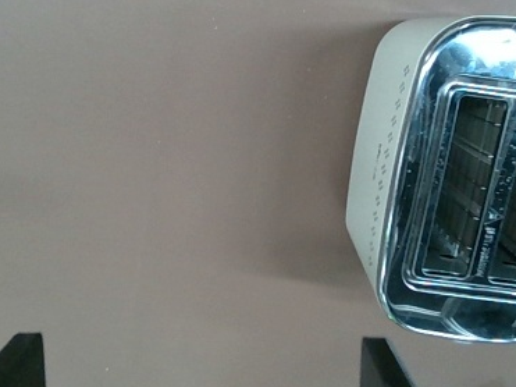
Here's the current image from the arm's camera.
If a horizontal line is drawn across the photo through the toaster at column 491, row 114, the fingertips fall below it.
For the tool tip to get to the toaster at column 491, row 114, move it 20cm to the right, 6cm up and 25cm forward.
